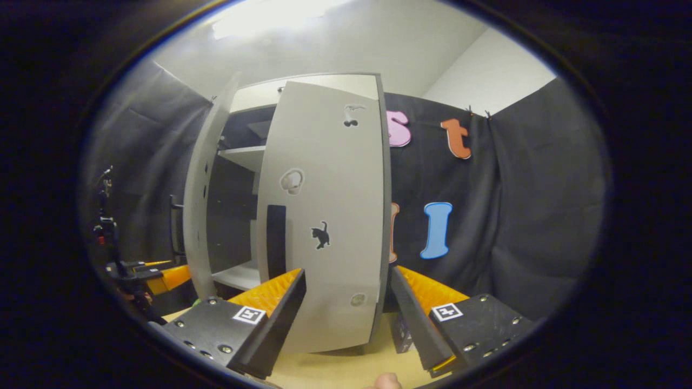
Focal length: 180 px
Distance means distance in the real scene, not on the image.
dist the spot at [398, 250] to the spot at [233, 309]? 30.2 inches
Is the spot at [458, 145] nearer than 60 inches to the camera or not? yes
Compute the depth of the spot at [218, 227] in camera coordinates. 16.6 inches
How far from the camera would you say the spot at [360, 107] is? 14.4 inches
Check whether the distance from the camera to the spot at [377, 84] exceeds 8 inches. yes
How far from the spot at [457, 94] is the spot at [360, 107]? 54.6 inches
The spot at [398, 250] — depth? 28.9 inches
